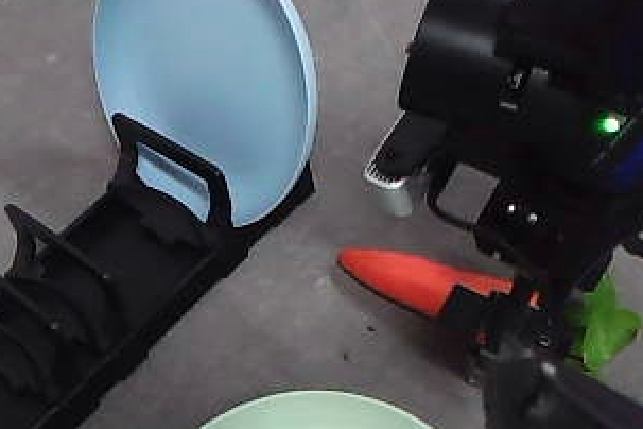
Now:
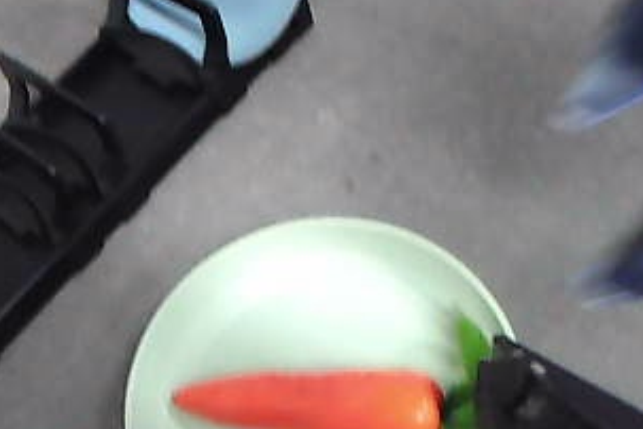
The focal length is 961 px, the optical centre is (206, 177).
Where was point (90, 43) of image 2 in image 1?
[98, 197]
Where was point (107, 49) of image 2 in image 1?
[114, 204]
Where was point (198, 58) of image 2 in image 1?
[202, 218]
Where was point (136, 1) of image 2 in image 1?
[145, 159]
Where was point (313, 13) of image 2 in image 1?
[314, 181]
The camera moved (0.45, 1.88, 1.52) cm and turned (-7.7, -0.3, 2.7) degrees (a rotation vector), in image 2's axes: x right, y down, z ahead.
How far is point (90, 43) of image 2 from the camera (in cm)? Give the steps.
Match in image 1: (98, 197)
Lens distortion: small
With the camera's turn undone = (98, 197) rotated by (7.7, 0.3, -2.7) degrees = (100, 72)
Shift in y = 72 - 43 = 29 px
Pixels from centre = 72 - 177 = -105 px
Depth = (focal length * move down - pixels from centre * move ahead) / shift = (961 * 1.88 - (-105) * 1.52) / 29 = (1806.68 - (-159.6)) / 29 = 1966.28 / 29 = 67.8 cm
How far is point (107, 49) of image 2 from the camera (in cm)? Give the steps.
Match in image 1: (114, 204)
Lens distortion: small
With the camera's turn undone = (114, 204) rotated by (7.7, 0.3, -2.7) degrees = (117, 79)
Shift in y = 79 - 49 = 30 px
Pixels from centre = 79 - 177 = -98 px
Depth = (focal length * move down - pixels from centre * move ahead) / shift = (961 * 1.88 - (-98) * 1.52) / 30 = (1806.68 - (-148.96)) / 30 = 1955.64 / 30 = 65.2 cm
